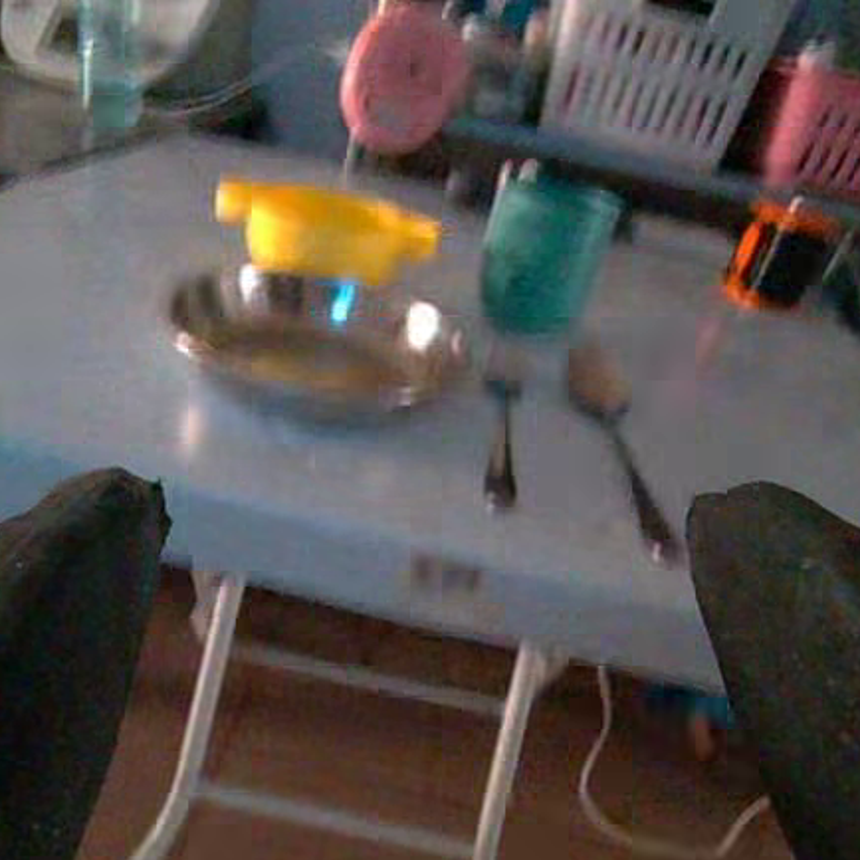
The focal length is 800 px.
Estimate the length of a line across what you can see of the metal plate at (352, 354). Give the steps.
Actual size ≈ 14.2 cm
Endpoints: (169, 323), (462, 373)
Size in pixels = √((462 - 169)² + (373 - 323)²) = 297 px
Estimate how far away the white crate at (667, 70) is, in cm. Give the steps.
Actual size ≈ 21.9 cm
Endpoints: (555, 51), (754, 86)
Size in pixels = √((754 - 555)² + (86 - 51)²) = 202 px
Distance = focal length · actual size / size in pixels = 800 · 21.9 / 202 = 86.7 cm
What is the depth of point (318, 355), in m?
0.419
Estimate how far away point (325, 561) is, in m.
0.297
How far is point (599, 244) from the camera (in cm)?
48.9
